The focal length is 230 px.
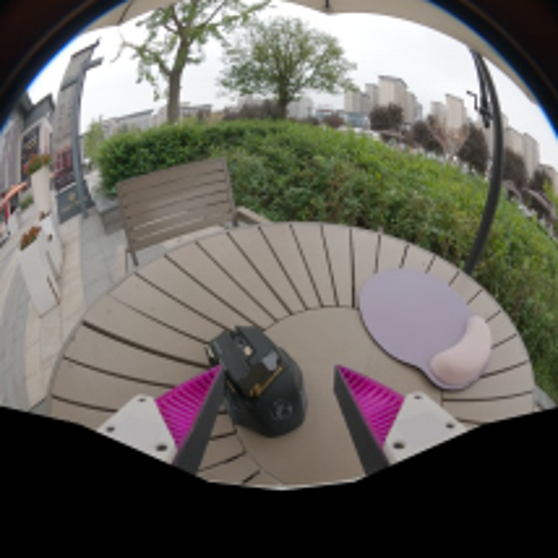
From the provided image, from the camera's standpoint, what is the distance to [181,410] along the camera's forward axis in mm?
95

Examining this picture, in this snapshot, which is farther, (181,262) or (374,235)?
(374,235)

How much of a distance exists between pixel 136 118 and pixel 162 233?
4.45 meters

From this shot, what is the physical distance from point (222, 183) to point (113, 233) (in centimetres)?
233.3

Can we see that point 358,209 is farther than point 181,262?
Yes

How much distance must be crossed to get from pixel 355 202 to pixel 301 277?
1506 mm

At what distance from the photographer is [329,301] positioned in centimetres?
32.6

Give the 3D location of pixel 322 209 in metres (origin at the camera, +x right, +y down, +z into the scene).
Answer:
(0.358, -0.579, 1.828)

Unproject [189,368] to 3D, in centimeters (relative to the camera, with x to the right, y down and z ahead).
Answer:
(-10.2, 10.1, 23.0)

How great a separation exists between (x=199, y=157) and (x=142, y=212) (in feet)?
8.80

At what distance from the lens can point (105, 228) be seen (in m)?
2.21

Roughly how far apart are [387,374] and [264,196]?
220.9 centimetres

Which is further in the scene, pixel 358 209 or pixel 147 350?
pixel 358 209

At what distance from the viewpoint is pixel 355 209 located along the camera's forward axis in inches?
65.13

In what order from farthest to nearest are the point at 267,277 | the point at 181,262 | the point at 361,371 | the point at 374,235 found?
the point at 374,235 > the point at 181,262 > the point at 267,277 > the point at 361,371

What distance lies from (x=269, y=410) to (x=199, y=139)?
3.52 meters

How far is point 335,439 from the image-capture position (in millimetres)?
171

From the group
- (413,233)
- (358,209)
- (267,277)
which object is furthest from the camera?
(358,209)

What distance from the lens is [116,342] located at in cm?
24.1

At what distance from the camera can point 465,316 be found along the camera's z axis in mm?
287

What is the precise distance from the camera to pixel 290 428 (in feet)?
0.56

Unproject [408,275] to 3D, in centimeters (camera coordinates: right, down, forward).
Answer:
(24.1, -0.8, 37.8)

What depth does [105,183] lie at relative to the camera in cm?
218.9
